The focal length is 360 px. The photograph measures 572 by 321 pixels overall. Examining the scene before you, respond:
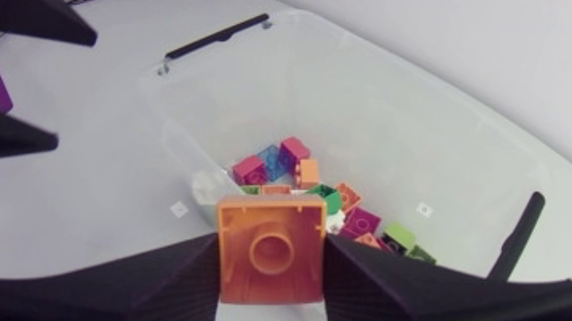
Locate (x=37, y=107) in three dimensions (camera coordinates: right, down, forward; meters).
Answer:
(-0.405, -0.083, 0.489)

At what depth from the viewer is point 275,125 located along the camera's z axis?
1.346 feet

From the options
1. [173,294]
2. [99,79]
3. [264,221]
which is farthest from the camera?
[99,79]

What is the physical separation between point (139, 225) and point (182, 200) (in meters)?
0.058

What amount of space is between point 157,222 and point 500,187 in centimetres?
33.8

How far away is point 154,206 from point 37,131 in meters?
0.264

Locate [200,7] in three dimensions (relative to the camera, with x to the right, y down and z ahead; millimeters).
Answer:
(-180, -324, 706)

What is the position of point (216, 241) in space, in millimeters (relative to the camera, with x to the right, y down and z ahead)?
(-19, 22, 96)

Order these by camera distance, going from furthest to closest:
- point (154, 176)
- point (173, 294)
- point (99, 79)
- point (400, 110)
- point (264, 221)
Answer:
point (99, 79) > point (154, 176) > point (400, 110) > point (264, 221) > point (173, 294)

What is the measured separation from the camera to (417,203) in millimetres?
329

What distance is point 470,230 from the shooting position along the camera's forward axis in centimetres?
28.8

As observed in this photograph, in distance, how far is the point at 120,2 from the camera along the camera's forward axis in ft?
2.392

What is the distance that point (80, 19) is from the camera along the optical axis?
0.175m

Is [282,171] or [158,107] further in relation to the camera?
[282,171]

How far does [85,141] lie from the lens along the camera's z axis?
0.448 m

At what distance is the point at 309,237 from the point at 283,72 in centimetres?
29.0

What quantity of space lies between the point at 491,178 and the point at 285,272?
22.7 cm

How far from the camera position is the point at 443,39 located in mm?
545

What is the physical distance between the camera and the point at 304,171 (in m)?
0.389

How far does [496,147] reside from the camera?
0.245 metres

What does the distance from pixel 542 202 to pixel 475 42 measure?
1.329 ft

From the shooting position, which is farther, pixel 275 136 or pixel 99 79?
pixel 99 79

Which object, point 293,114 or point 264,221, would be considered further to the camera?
point 293,114
